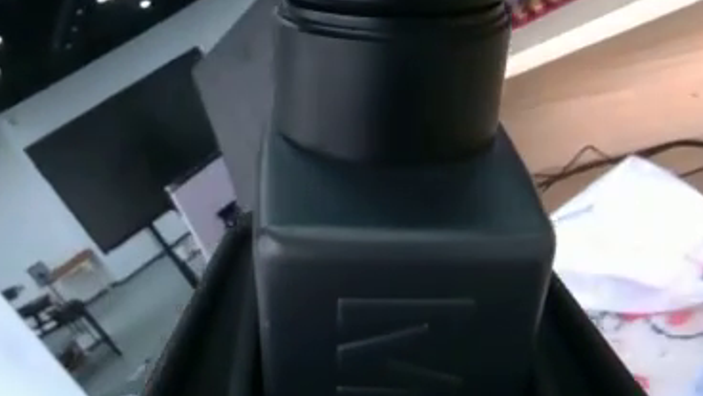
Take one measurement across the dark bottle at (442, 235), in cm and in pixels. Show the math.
Actual size ≈ 3.5 cm
Edges: (256, 235), (553, 235)
Size in pixels = 553 - 256 = 297 px
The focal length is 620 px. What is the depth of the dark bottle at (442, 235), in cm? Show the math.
Depth = focal length · actual size / size in pixels = 620 · 3.5 / 297 = 7.3 cm
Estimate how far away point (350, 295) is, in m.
0.074
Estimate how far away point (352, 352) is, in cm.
7.9
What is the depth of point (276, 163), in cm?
8.1
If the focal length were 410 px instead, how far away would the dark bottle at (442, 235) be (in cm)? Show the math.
Depth = focal length · actual size / size in pixels = 410 · 3.5 / 297 = 4.8 cm
